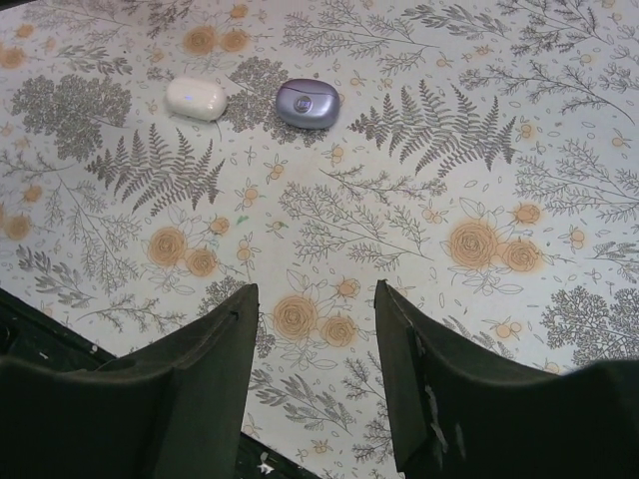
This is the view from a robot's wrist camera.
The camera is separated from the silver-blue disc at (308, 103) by 37 cm.
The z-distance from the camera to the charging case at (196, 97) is 39 cm.
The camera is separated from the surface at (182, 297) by 37 cm.
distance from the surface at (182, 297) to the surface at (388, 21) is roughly 35 cm
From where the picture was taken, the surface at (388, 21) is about 41 cm away.
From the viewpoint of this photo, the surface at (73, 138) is 43 cm away.
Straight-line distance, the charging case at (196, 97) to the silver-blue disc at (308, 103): 12 cm.
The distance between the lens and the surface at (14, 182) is 43 cm.
